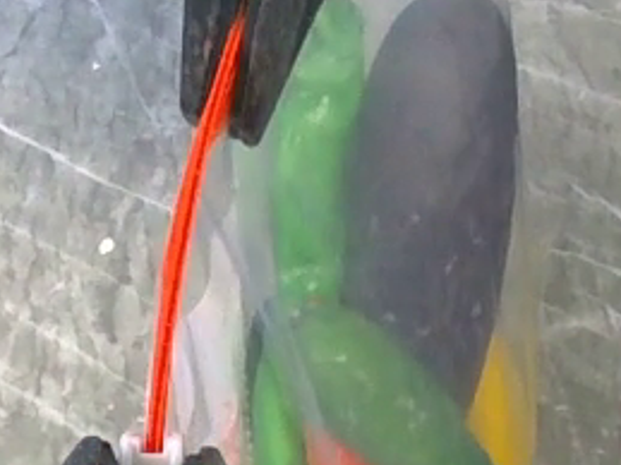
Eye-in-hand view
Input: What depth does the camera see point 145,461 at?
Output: around 0.136 m
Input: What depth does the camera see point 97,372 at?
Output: around 0.436 m
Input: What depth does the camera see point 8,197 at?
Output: around 0.481 m
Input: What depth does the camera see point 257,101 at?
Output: around 0.170 m
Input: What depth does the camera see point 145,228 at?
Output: around 0.464 m
